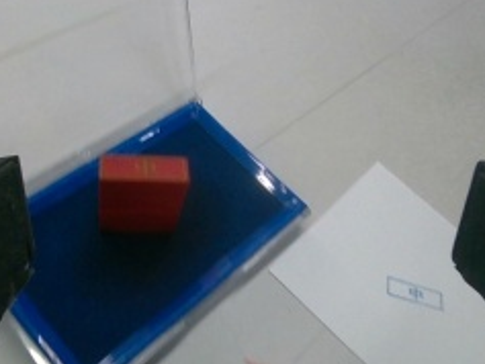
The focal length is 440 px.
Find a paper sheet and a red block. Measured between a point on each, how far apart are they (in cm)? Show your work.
Paper sheet: pixel (367, 270), depth ≈ 22.4 cm
Red block: pixel (142, 180), depth ≈ 16.5 cm
Gap in the image plane ≈ 11.2 cm
Depth gap = 22.4 - 16.5 = 5.9 cm
Total distance = √(gap in the image plane² + depth gap²) = √(11.2² + 5.9²) = 12.7 cm
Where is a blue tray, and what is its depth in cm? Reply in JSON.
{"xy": [117, 283], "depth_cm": 18.1}
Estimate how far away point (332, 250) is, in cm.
22.5
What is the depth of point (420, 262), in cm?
23.2
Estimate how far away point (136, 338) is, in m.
0.172
